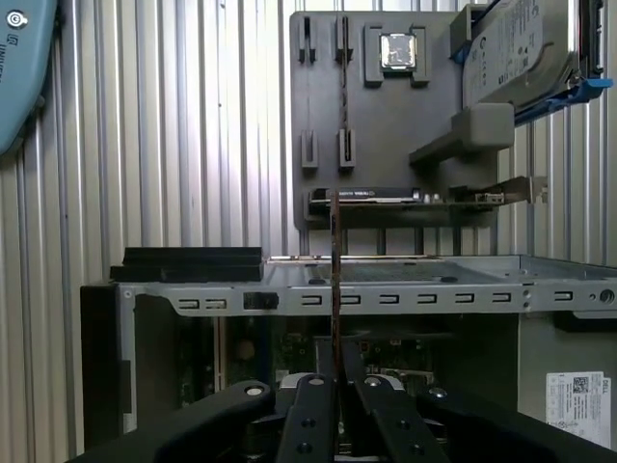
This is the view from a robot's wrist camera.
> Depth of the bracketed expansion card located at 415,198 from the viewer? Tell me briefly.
That's 30.9 centimeters.
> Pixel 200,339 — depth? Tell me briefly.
Pixel 200,339 sits about 36.8 centimeters away.
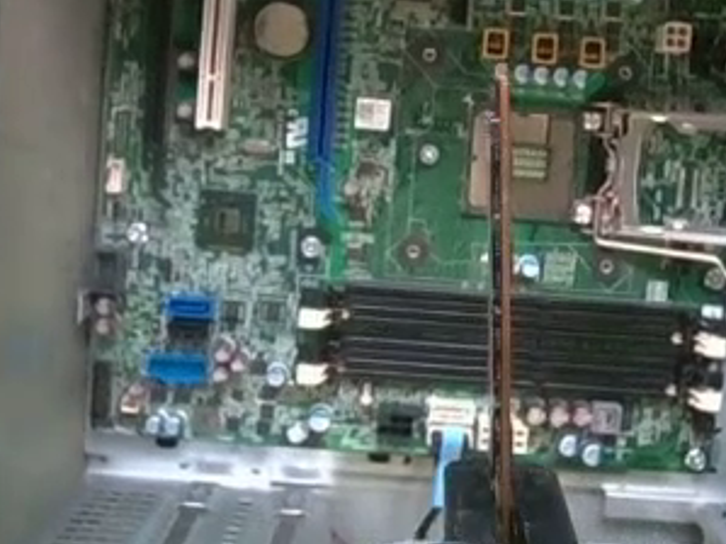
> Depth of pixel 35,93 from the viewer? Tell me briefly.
That's 30.6 centimeters.
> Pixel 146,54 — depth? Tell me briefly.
Pixel 146,54 sits about 36.1 centimeters away.
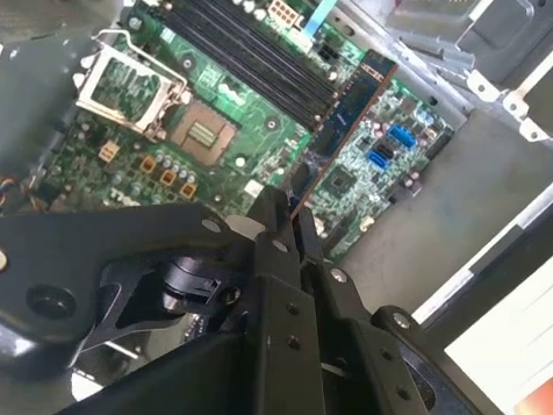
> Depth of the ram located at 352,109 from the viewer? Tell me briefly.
That's 14.7 centimeters.
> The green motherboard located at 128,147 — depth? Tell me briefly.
The green motherboard located at 128,147 sits about 35.9 centimeters away.
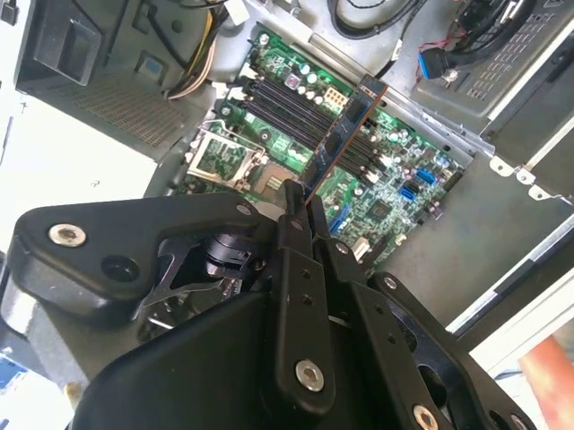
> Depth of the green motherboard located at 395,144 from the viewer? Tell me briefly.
That's 35.1 centimeters.
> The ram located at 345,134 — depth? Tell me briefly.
The ram located at 345,134 sits about 14.6 centimeters away.
